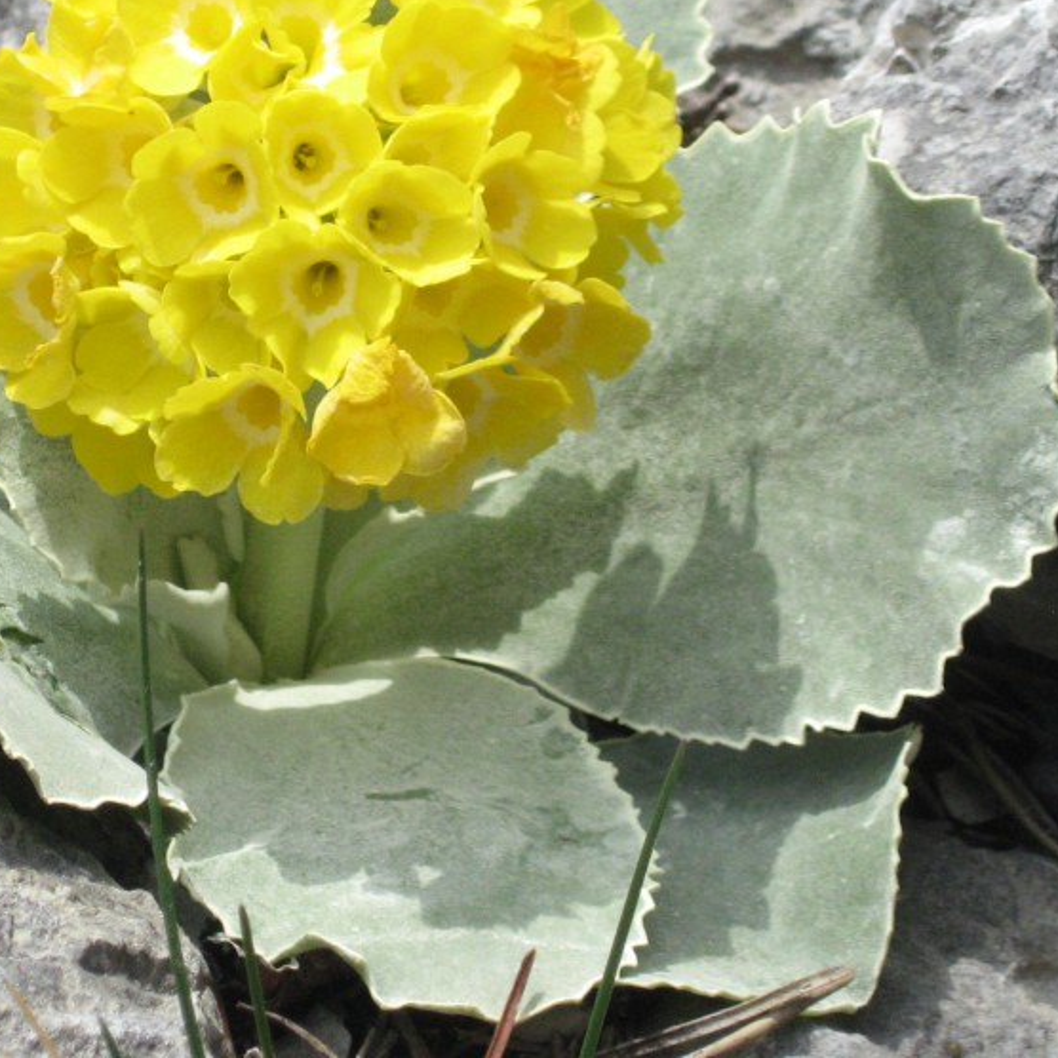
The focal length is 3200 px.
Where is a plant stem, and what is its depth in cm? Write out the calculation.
Location: (280, 592)
Endpoints: (276, 680), (282, 526)
Span in pixels = sqrt((282 - 276)^2 + (680 - 526)^2) = 154 px
Real span: about 1.7 cm
Distance from the camera = focal length * real span / span in pixels = 3200 * 1.7 / 154 = 35.3 cm
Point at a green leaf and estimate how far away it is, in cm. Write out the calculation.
Location: (760, 465)
Endpoints: (314, 665), (1028, 259)
Span in pixels = sqrt((1028 - 314)^2 + (665 - 259)^2) = 821 px
Real span: about 9.1 cm
Distance from the camera = focal length * real span / span in pixels = 3200 * 9.1 / 821 = 35.5 cm
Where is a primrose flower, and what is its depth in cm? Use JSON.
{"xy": [314, 191], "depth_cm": 30.8}
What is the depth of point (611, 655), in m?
0.35
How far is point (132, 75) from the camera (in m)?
0.31
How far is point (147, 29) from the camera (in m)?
0.32
